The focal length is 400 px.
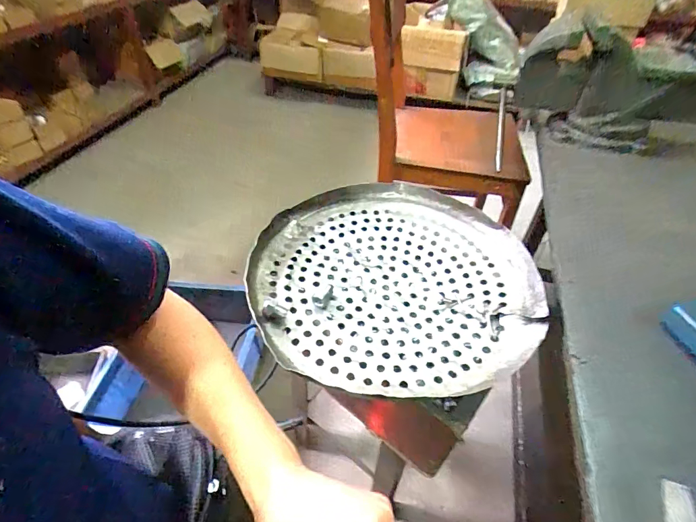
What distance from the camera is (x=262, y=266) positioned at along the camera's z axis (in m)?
0.560

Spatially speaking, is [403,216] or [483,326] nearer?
[483,326]

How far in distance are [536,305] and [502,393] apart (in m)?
0.673

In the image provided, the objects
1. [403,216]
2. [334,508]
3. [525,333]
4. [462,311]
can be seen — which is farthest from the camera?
[403,216]

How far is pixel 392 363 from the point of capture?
47.0cm

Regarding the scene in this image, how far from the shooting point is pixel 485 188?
980 millimetres

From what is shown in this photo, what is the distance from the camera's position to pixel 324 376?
0.449m

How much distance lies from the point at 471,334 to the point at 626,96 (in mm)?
596

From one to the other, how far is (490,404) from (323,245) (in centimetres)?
75.3

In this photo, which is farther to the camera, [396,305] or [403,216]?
[403,216]

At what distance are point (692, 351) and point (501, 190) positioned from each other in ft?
2.000

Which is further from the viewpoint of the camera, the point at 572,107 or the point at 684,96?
the point at 572,107

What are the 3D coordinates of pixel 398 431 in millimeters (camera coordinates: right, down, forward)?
(67, 225, 525)

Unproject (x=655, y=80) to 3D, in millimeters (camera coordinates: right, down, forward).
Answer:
(561, -329, 726)

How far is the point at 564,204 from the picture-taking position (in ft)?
2.224

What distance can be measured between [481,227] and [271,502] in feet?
1.657

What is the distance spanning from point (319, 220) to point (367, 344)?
0.246 m

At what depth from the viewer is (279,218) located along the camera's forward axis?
62.1cm

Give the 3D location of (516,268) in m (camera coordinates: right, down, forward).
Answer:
(0.239, 0.010, 0.564)

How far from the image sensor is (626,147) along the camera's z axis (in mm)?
741

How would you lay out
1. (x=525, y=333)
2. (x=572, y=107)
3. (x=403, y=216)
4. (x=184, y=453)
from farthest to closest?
(x=572, y=107) > (x=403, y=216) > (x=525, y=333) > (x=184, y=453)

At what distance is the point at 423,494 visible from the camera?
2.810ft

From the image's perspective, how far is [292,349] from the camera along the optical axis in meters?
0.471
